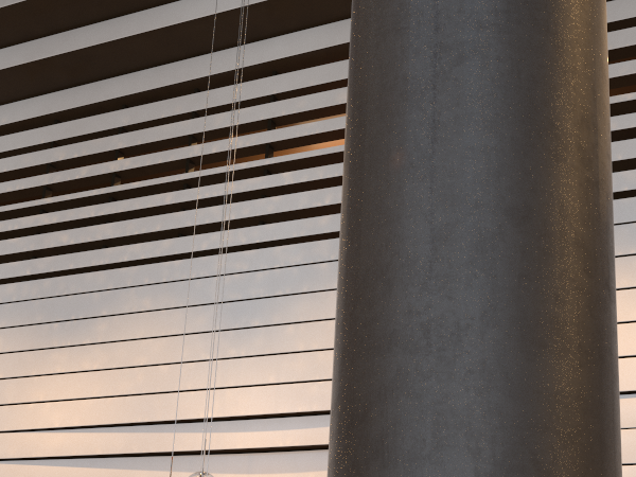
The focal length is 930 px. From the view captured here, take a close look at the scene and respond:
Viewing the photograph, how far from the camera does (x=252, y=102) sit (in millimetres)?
6388

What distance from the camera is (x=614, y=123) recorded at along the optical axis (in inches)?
199

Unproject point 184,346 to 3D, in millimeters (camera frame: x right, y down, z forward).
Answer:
(-804, 650, 5665)

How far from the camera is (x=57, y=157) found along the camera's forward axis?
690cm

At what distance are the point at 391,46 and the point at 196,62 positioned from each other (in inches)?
214

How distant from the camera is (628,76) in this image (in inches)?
206

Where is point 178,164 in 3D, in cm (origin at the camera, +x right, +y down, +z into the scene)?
(-93, -48, 646)

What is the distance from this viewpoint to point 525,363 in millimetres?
1042

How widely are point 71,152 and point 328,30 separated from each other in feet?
6.74

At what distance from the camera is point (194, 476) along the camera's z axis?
456 centimetres

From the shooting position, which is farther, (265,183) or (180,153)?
(180,153)

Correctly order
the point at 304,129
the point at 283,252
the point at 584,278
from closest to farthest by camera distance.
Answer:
the point at 584,278
the point at 283,252
the point at 304,129

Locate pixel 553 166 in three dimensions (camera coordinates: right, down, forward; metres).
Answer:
(0.29, -0.09, 1.16)

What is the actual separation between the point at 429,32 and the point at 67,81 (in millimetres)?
6097

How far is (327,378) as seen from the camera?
5165mm

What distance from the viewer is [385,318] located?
3.66ft

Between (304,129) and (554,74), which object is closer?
(554,74)

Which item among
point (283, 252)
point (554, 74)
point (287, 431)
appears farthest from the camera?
point (283, 252)

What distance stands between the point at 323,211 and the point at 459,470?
476 cm

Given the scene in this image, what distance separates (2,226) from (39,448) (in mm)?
1709

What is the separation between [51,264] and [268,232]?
5.37 ft

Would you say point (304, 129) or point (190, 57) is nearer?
point (304, 129)

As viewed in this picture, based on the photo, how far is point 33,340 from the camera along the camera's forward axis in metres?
6.20
